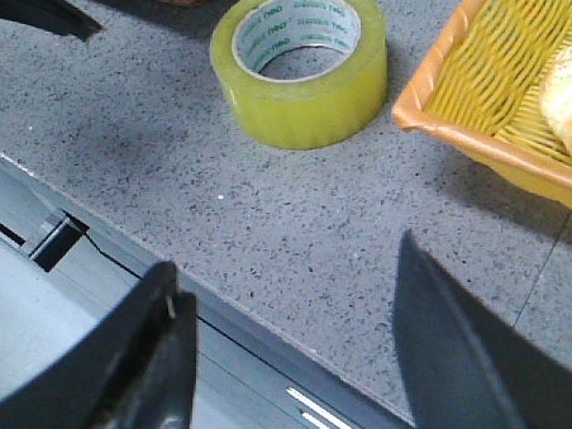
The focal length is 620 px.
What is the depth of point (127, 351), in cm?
8.2
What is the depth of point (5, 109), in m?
0.47
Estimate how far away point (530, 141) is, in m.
0.35
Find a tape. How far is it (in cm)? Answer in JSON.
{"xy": [317, 109], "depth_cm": 36.5}
